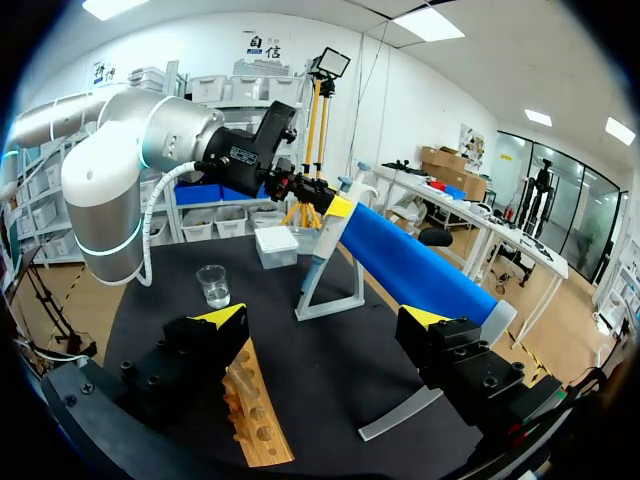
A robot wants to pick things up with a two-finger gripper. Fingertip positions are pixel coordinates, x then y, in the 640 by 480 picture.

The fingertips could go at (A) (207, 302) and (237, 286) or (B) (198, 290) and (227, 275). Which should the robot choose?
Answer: B

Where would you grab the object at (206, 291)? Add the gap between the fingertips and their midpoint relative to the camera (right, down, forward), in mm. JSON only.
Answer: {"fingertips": [[196, 288], [232, 279]], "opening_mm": 87, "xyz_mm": [-244, 111, 412]}

